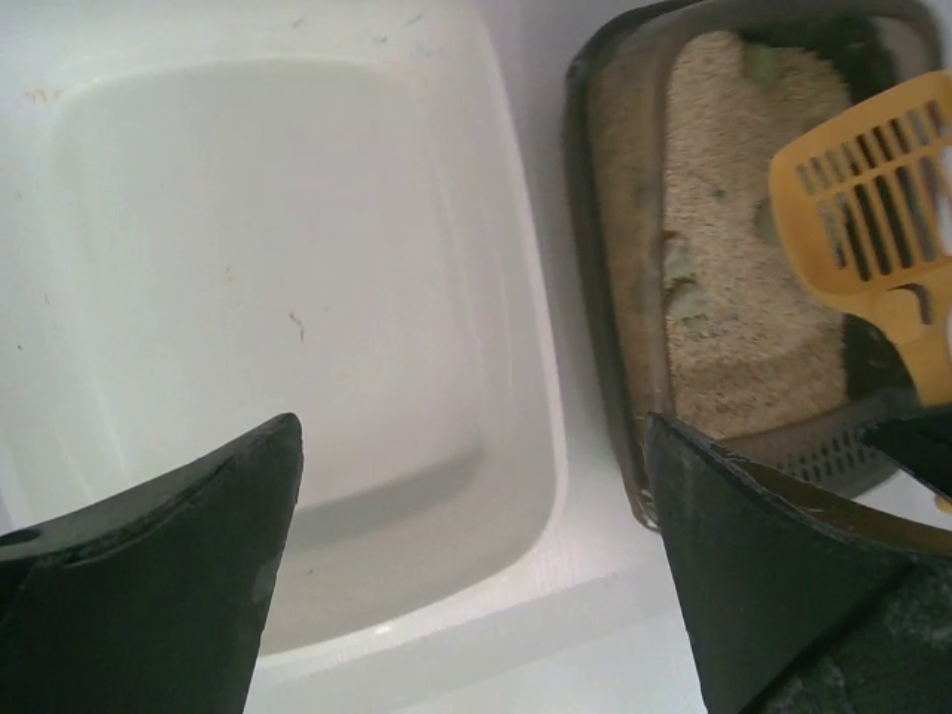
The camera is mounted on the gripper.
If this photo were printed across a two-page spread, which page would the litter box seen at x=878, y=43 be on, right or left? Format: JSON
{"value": "right"}

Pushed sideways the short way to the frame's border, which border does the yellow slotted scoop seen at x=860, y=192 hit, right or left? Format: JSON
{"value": "right"}

